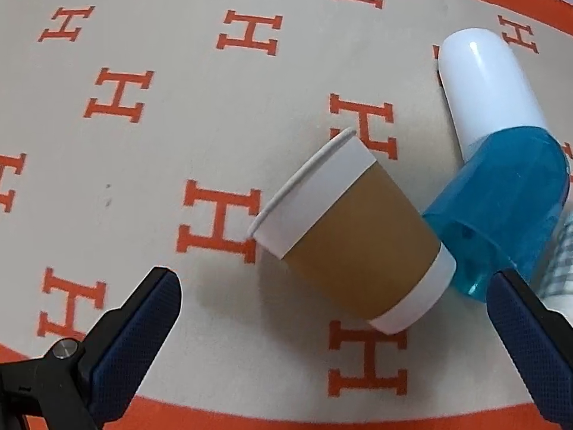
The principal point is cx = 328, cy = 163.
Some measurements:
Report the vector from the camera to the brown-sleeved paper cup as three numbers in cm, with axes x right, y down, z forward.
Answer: (1.1, 2.8, 15.2)
